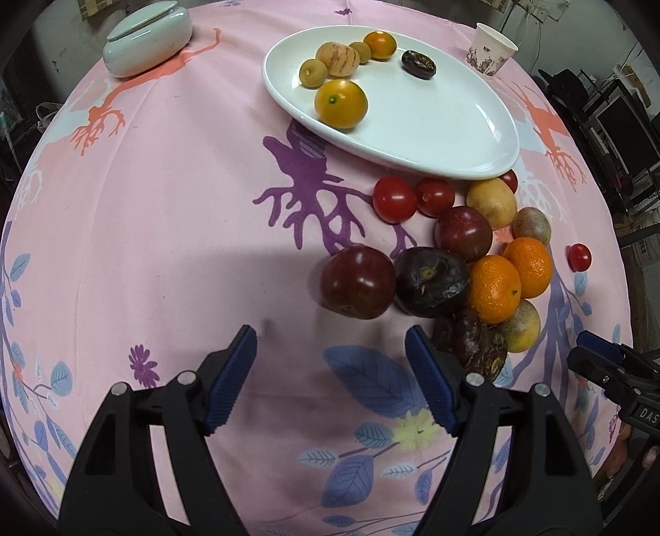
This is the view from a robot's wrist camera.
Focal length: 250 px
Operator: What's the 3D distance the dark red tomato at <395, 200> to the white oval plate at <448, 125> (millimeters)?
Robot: 131 millimeters.
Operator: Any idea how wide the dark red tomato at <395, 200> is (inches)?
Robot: 1.2 inches.
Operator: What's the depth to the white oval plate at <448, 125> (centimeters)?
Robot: 20.2 centimeters.
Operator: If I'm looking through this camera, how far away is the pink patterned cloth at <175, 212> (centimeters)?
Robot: 15.0 centimeters.
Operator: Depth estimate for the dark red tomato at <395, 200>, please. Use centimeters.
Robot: 15.1 centimeters.
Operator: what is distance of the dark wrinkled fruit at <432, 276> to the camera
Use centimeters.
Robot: 13.3 centimeters.
